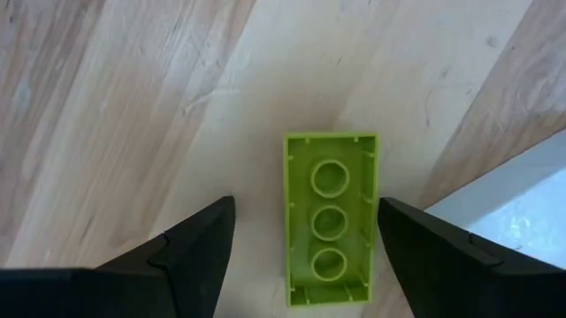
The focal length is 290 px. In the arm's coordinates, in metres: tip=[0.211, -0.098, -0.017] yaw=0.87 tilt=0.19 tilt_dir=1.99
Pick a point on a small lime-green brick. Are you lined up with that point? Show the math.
Small lime-green brick: at (329, 219)
Where the gripper would land: (311, 211)
Error right in the picture ≈ 0.004 m
Error up in the picture ≈ 0.002 m
Picture right, in the arm's axes = (cos(yaw), sin(yaw)) = (cos(0.87), sin(0.87)) = (0.645, 0.764)
Picture up, in the arm's axes = (-sin(yaw), cos(yaw)) = (-0.764, 0.645)
Move = error right · picture right + error up · picture up = 0.004 · (0.645, 0.764) + 0.002 · (-0.764, 0.645) = (0.001, 0.004) m
Target = tip + move = (0.211, -0.098) + (0.001, 0.004) = (0.212, -0.094) m
Length of the move = √(0.001² + 0.004²) = 0.004 m
Lined up (within 0.02 m)? 0.004 < 0.02, so yes
